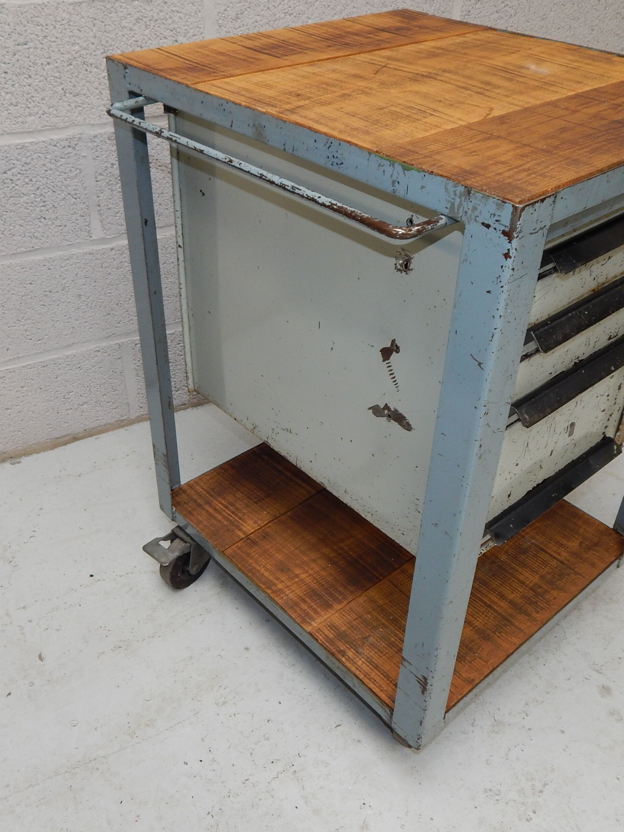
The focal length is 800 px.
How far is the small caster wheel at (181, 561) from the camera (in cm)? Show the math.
Edge pixels: (156, 537), (188, 586)
Actual span: about 9.5 cm
Span in pixels = sqrt((188 - 156)^2 + (586 - 537)^2) = 59 px
Distance from the camera = focal length * actual span / span in pixels = 800 * 9.5 / 59 = 128.8 cm
